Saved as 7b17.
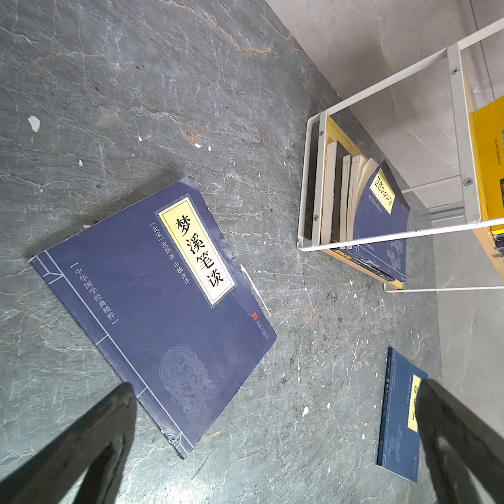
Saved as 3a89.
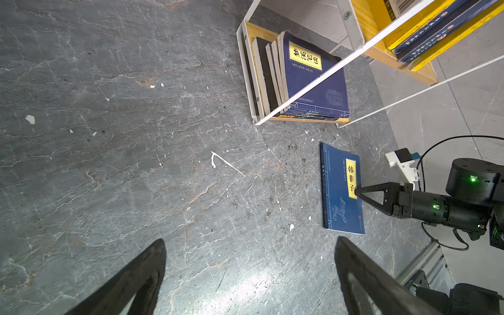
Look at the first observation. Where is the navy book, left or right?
left

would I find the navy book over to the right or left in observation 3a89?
right

